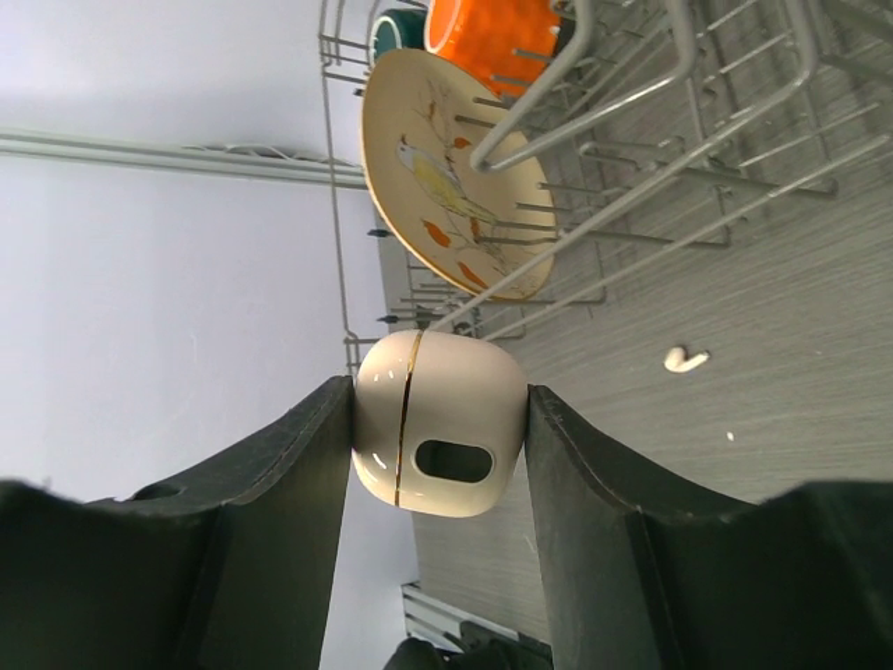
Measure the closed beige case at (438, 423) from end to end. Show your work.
Real size ≈ 4.6 cm
Edge pixels: (431, 513), (447, 334)
Size in the image = √((447 − 431)² + (513 − 334)²) = 180 px
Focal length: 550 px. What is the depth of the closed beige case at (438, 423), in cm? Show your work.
Depth = focal length × real size ÷ size in the image = 550 × 4.6 ÷ 180 = 14.1 cm
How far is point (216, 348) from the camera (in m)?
0.847
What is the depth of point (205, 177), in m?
0.898
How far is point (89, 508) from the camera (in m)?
0.041
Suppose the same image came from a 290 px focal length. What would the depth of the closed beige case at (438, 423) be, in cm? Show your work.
Depth = focal length × real size ÷ size in the image = 290 × 4.6 ÷ 180 = 7.4 cm
